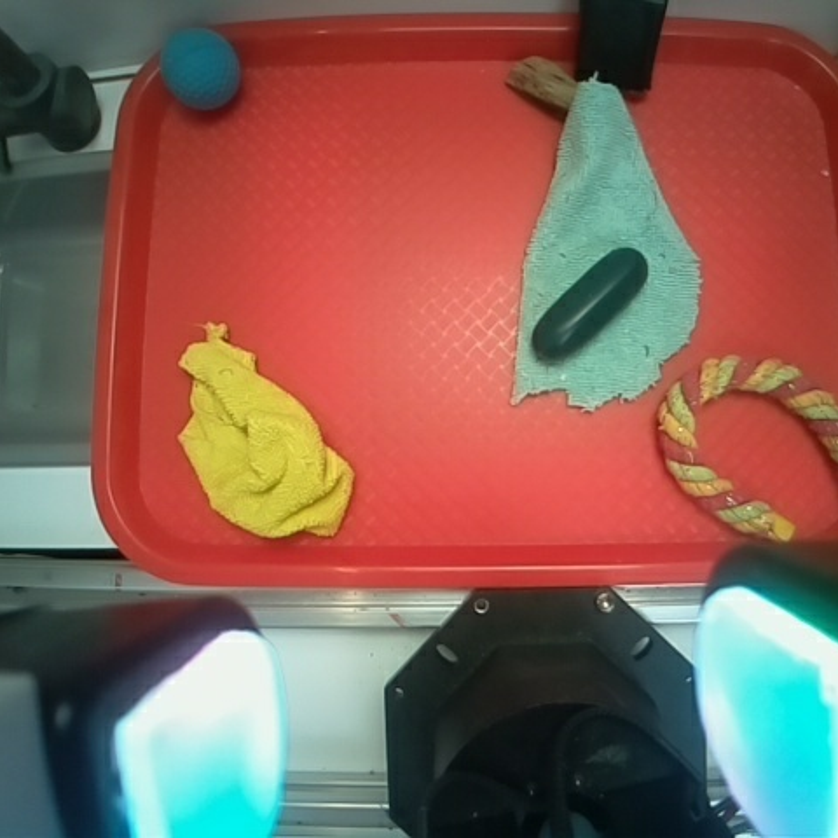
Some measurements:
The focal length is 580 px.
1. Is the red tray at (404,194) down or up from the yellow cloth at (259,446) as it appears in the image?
up
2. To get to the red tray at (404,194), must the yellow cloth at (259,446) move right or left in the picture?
right
